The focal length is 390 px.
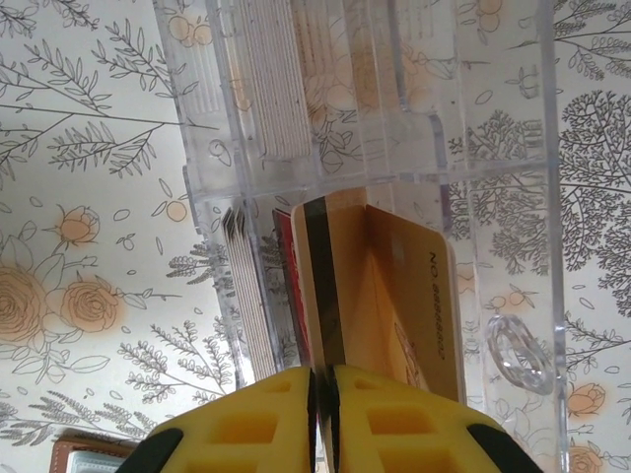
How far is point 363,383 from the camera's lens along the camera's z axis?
0.262 ft

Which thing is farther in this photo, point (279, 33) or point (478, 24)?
point (478, 24)

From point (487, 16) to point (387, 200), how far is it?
86 mm

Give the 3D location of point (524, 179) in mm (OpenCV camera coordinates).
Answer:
(92, -25, 171)

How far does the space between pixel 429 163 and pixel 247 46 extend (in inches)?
4.06

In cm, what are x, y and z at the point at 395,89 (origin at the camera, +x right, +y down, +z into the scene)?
(3.3, -6.3, 16.4)

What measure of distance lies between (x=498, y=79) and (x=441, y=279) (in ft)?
0.396

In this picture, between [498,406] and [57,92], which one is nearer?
[57,92]

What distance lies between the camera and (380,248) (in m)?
0.116

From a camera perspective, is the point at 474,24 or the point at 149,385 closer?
the point at 474,24

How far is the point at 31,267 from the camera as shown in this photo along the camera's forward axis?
0.181 meters

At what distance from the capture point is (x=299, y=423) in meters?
0.064

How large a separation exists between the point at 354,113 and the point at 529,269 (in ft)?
0.358

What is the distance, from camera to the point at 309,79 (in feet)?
0.537

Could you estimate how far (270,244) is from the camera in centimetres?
17.8

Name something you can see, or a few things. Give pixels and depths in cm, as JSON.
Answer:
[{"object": "gold card", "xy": [404, 296], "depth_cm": 10.4}]

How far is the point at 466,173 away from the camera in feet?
0.561

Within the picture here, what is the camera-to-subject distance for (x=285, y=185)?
6.79 inches
